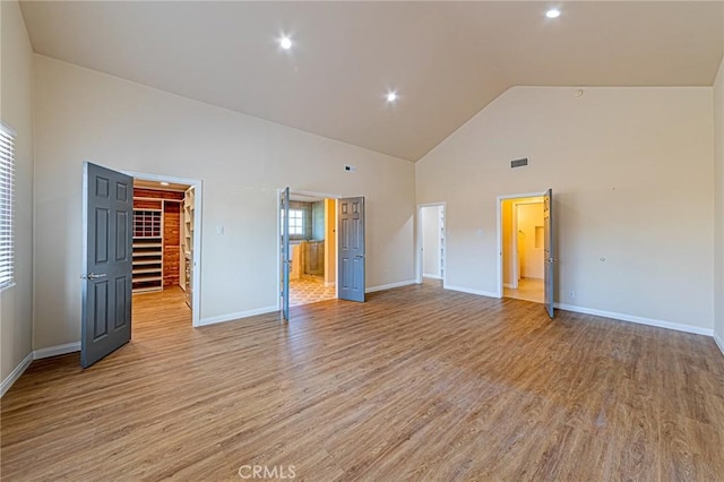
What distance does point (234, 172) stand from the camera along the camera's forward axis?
4727mm

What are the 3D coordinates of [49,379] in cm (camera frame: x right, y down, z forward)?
(-304, 135, 283)

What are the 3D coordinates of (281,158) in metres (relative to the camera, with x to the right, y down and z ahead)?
(-1.46, -1.48, 5.25)

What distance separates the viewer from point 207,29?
328cm

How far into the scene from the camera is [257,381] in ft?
9.22

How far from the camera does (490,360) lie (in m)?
3.28

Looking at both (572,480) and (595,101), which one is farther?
(595,101)

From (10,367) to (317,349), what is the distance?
2.86 m

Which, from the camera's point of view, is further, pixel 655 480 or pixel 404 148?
pixel 404 148

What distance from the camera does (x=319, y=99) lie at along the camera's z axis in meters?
4.80

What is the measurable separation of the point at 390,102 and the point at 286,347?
4.49 meters

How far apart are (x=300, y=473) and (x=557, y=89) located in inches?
268

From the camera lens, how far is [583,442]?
2.00 meters

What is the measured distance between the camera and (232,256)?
15.6 feet

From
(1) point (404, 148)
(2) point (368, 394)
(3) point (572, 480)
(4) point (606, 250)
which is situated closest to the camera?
(3) point (572, 480)

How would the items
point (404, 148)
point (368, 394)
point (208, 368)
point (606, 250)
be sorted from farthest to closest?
point (404, 148)
point (606, 250)
point (208, 368)
point (368, 394)

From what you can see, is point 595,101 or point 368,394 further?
point 595,101

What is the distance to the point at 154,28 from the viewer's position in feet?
10.4

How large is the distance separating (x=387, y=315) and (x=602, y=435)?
3.23m

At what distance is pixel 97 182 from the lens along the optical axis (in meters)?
3.18

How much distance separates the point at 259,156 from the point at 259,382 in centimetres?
364

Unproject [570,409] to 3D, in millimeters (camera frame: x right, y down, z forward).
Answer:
(1706, 1373, 2381)

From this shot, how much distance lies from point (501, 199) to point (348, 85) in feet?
13.0
